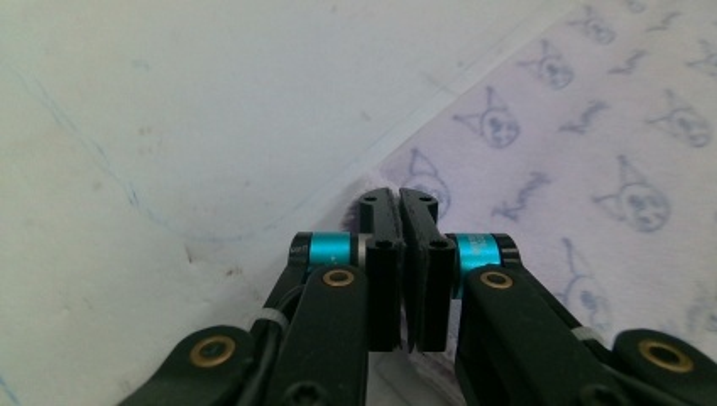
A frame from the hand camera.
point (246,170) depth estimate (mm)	138
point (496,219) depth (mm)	145
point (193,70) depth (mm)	155
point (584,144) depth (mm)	176
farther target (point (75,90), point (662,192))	point (662,192)
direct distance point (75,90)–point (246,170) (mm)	74
